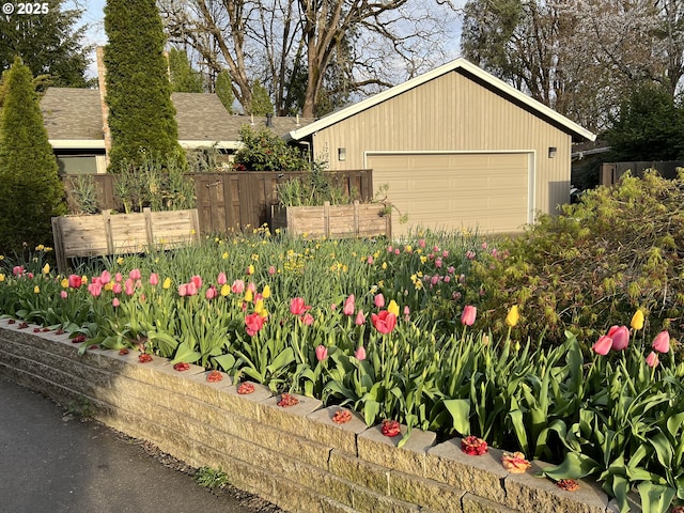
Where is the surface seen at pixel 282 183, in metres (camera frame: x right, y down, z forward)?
(-1.00, -1.24, 9.23)

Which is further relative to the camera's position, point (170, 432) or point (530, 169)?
point (530, 169)

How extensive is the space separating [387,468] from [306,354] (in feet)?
2.82

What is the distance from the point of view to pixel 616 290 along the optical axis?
2715 mm

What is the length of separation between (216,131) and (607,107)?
2448 cm

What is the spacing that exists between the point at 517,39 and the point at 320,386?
34.2 metres

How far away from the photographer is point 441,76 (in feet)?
42.4

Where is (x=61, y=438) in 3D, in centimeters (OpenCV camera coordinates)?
(-163, 106, 316)

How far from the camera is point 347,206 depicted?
26.0 ft

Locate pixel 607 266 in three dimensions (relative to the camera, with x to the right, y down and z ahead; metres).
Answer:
(1.33, 0.05, 2.73)

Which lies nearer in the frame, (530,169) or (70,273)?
(70,273)

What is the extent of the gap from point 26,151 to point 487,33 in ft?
96.7

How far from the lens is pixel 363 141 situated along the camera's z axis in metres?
12.4

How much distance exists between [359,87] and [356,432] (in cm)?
2580

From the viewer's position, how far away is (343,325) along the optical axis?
3.20 m

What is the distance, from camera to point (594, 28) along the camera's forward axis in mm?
27094

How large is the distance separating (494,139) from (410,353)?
1217 centimetres

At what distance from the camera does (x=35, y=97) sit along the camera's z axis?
8.67m

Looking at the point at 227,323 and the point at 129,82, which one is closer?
the point at 227,323

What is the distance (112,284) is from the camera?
3.33 m

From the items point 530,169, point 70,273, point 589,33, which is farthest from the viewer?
point 589,33

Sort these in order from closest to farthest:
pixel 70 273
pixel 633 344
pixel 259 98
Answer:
pixel 633 344
pixel 70 273
pixel 259 98

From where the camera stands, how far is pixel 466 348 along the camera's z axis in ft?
7.68
